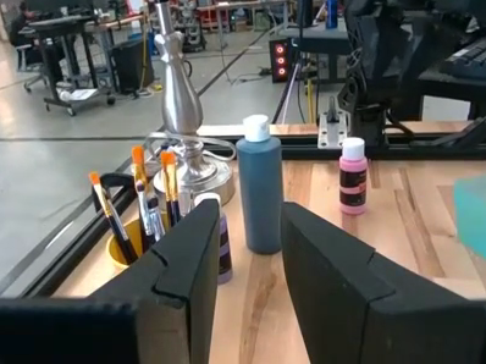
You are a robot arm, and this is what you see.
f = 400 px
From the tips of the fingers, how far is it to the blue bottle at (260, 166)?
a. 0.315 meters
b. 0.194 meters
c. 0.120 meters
a.

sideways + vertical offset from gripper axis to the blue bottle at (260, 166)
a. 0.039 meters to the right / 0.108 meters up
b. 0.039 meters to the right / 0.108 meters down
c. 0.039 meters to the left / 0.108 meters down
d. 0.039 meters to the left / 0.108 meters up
b.

